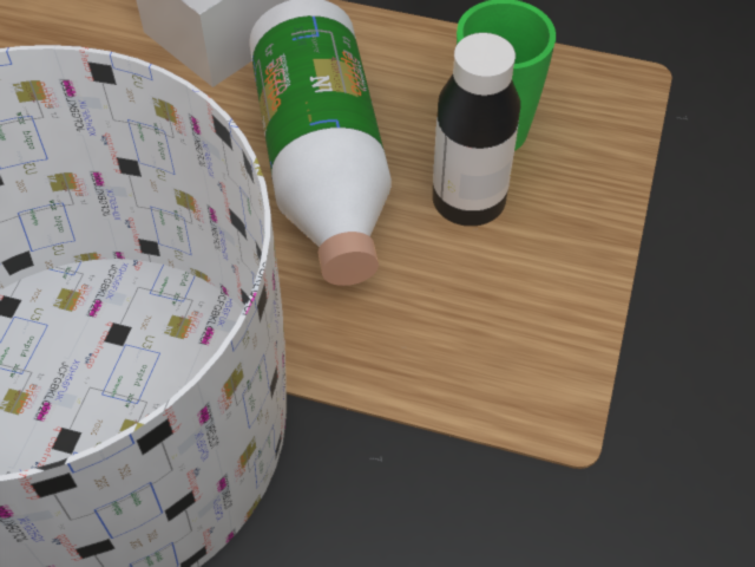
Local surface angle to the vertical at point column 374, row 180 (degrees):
32
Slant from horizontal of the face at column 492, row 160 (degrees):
90
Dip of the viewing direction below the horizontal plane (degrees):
56
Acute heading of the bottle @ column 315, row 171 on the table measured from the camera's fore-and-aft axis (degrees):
10
